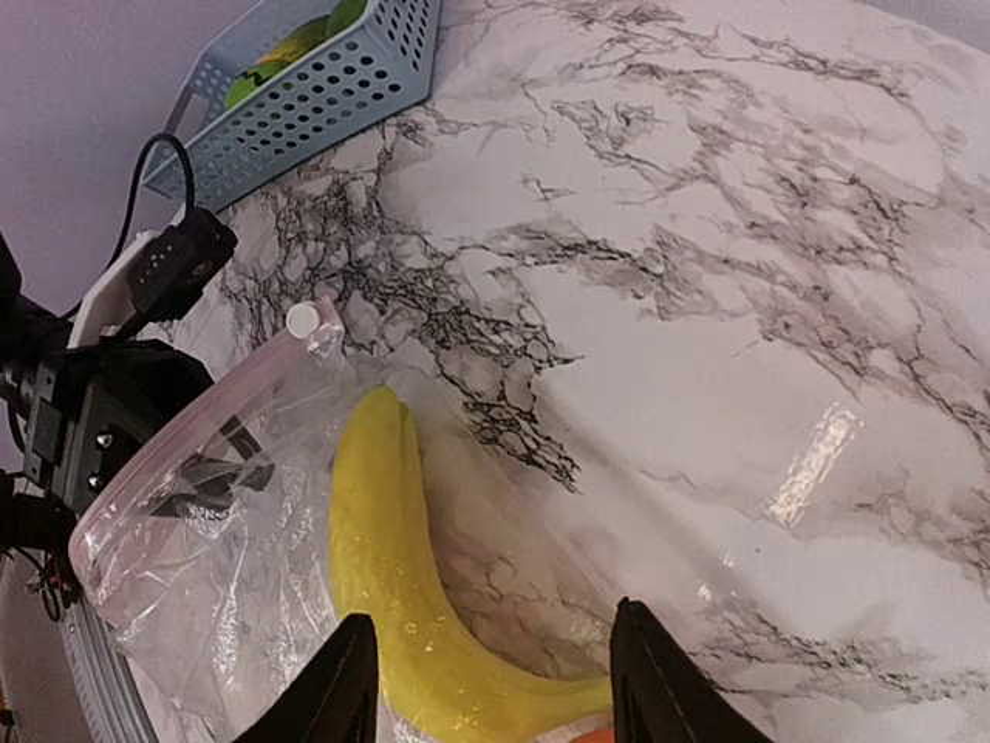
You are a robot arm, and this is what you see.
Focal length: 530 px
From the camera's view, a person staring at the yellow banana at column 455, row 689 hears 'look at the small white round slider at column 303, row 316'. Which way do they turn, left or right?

Left.

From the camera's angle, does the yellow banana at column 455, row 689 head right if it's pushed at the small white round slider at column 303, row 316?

No.

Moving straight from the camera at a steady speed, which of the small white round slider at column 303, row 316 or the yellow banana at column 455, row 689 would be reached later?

The small white round slider.

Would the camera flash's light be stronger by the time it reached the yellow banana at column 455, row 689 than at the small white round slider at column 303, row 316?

Yes.

